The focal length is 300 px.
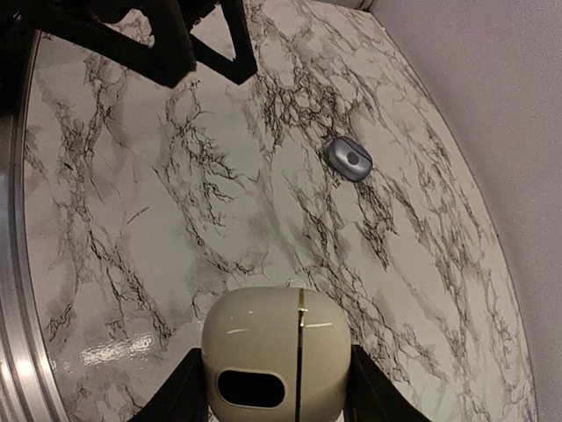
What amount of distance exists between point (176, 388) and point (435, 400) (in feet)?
1.332

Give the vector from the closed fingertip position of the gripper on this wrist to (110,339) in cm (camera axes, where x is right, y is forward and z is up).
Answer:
(-14.8, 13.4, -6.5)

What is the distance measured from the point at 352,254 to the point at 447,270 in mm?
178

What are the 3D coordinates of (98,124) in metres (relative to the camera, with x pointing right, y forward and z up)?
(-0.198, 0.294, 0.095)

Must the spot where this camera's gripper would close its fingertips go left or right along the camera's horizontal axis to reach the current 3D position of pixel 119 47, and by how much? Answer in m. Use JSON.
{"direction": "left", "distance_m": 0.058}

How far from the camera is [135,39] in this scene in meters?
0.353

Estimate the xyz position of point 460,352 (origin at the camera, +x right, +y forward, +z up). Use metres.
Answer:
(0.276, 0.355, -0.212)

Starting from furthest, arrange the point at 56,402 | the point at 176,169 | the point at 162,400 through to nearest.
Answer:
the point at 176,169 → the point at 56,402 → the point at 162,400

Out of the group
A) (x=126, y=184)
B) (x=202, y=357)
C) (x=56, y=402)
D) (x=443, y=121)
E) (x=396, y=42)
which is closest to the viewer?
(x=202, y=357)

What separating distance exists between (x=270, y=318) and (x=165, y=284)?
0.710ft

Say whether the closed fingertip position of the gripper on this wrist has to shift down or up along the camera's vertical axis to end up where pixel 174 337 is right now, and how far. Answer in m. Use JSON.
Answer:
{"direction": "down", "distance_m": 0.065}

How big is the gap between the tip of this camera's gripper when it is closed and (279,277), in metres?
0.213

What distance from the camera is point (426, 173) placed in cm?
45.3

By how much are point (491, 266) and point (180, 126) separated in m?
0.551

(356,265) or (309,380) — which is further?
(356,265)

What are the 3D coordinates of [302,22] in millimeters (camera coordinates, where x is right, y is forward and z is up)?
(54, 494, 350)

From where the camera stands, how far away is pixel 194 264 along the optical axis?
0.922 feet

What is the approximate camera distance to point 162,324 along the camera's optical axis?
250 mm

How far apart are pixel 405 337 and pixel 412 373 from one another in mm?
50

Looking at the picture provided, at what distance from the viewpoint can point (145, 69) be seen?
3.74 inches

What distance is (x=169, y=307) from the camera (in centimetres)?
25.8

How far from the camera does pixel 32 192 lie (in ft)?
0.795

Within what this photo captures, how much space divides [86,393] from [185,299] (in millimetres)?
135

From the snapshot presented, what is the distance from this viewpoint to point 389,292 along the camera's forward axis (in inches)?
13.63

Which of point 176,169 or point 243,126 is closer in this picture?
point 176,169

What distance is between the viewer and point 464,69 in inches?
19.42

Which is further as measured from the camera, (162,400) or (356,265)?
(356,265)
